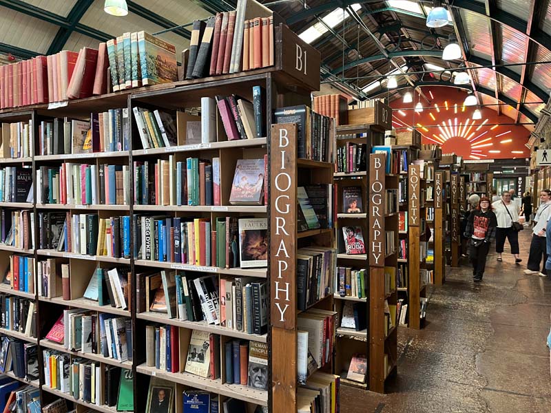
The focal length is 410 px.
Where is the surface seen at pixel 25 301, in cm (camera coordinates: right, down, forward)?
(-209, 79, 343)

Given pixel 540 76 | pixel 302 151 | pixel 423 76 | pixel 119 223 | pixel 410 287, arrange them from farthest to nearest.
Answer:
pixel 423 76 > pixel 540 76 > pixel 410 287 > pixel 119 223 > pixel 302 151

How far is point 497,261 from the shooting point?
1015 cm

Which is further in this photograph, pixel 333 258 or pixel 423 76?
pixel 423 76

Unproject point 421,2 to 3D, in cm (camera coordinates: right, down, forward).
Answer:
(300, -420, 847)

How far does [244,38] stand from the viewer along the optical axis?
2.27m

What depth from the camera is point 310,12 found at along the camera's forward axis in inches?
336

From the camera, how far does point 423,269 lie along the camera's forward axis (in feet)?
18.9

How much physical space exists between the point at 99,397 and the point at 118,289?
81cm

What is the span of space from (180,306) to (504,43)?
9.70 m

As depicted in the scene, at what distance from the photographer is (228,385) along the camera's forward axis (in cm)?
243

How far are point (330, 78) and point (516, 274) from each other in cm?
818

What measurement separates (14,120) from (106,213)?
1.44 metres

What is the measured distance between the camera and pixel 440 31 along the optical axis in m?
11.1

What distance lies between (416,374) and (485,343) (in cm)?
132

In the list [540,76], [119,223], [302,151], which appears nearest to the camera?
[302,151]

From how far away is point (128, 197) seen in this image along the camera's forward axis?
2.79m

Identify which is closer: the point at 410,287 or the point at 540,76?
the point at 410,287

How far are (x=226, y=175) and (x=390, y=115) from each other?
2358 mm

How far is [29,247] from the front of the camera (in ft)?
10.8

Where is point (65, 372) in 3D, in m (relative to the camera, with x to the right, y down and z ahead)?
(-1.61, 1.27, 3.16)

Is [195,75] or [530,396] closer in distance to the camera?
[195,75]

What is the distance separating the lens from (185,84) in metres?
2.46
